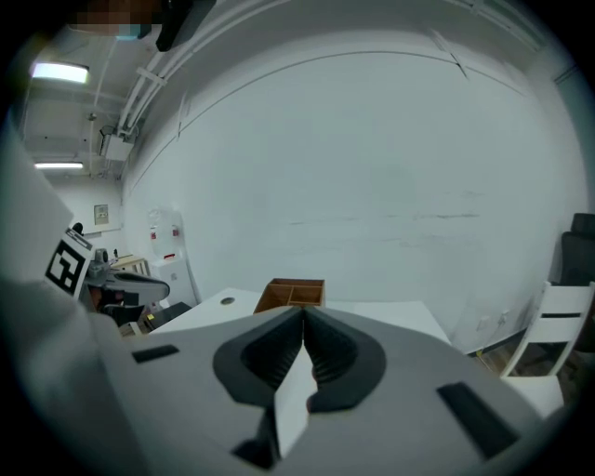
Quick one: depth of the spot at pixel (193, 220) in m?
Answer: Around 1.020 metres.
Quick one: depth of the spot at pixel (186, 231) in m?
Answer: Around 1.079 metres.
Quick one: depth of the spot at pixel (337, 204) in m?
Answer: Around 0.655 metres.
